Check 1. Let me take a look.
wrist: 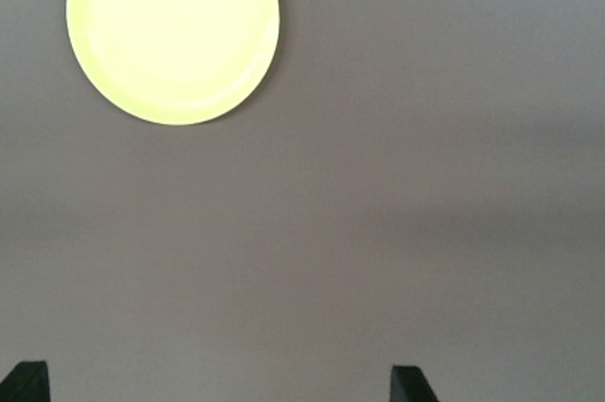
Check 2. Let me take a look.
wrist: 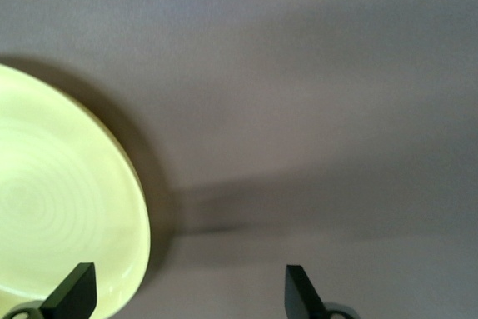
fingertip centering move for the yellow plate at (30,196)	0.10 meters left, then 0.03 meters up.
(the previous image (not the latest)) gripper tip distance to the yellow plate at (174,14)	0.41 meters.
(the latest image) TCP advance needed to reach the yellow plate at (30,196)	0.04 meters.
